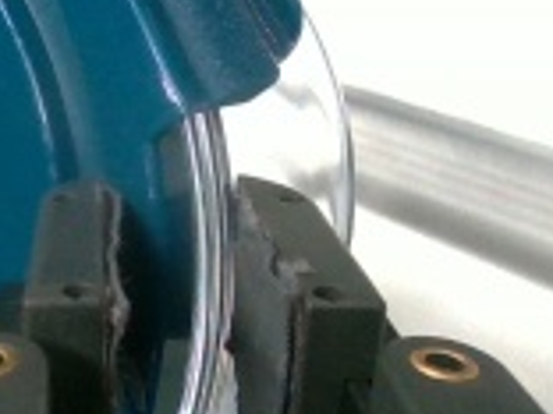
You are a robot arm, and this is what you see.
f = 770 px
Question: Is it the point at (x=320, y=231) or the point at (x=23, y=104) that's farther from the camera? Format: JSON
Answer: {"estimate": "point at (x=23, y=104)"}

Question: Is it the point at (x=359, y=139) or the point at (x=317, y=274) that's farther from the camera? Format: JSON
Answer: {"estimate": "point at (x=359, y=139)"}

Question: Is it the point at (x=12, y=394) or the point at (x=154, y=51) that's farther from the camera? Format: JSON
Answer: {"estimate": "point at (x=154, y=51)"}

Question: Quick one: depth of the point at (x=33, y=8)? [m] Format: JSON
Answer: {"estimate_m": 0.118}

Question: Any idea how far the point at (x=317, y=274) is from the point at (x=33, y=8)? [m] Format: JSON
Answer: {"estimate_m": 0.068}

